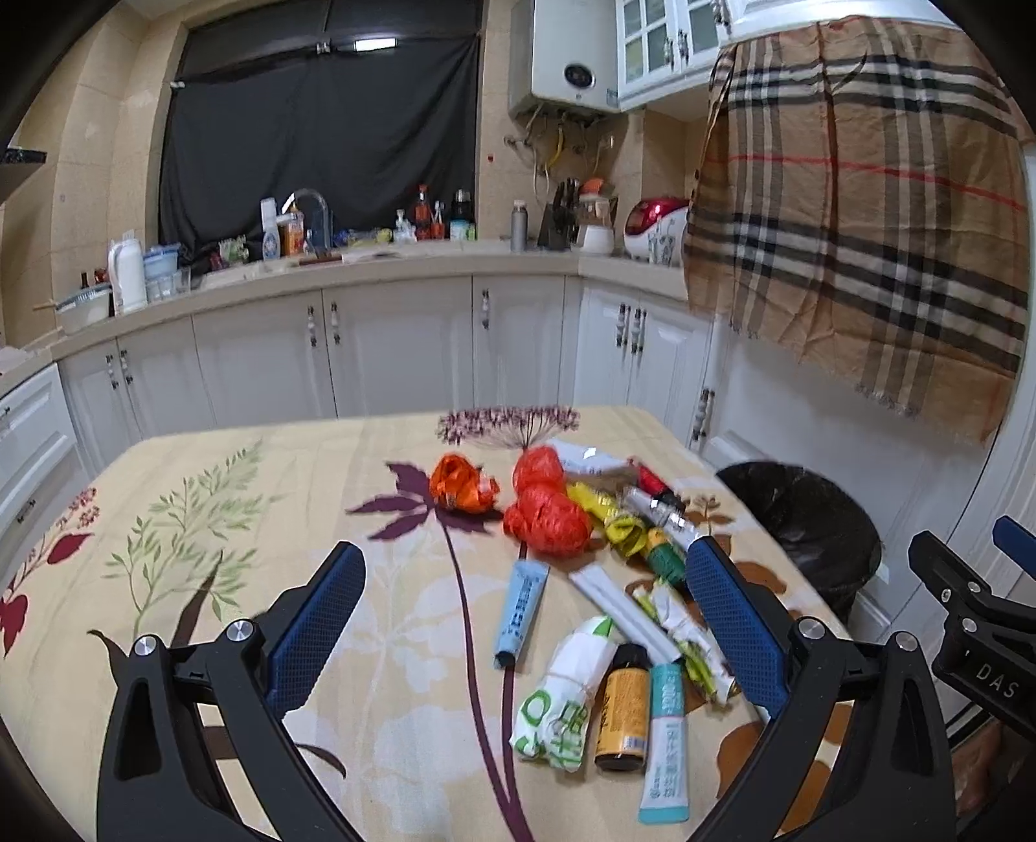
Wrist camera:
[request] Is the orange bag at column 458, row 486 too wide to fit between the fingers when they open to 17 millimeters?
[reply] yes
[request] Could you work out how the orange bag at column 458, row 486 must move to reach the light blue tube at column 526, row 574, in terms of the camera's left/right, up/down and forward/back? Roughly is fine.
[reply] 53 millimeters right, 52 millimeters down, 53 millimeters back
